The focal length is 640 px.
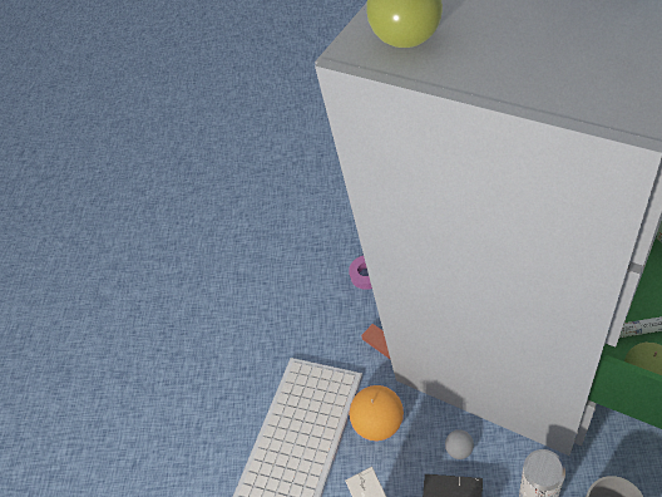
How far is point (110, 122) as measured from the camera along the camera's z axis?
161.0 centimetres

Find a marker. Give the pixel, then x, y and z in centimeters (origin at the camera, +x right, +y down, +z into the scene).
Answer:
(656, 325), at (43.5, 10.3, 82.0)

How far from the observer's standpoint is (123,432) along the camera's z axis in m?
1.097

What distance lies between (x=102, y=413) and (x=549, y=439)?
737 mm

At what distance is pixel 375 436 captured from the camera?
3.126ft

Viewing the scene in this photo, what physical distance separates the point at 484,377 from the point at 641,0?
0.514 metres

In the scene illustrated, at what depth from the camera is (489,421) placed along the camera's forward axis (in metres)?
0.977

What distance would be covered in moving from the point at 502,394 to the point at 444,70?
0.517 m

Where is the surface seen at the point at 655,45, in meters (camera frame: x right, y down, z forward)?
(0.263, -0.165, 0.501)

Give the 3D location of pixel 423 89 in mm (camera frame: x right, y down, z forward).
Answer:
(75, -129, 519)

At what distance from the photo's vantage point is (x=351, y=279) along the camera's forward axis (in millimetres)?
1175

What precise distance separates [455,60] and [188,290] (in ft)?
2.762

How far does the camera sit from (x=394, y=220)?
68.4 cm

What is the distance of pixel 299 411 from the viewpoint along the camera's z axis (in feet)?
3.401

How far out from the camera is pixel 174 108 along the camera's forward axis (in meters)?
1.598
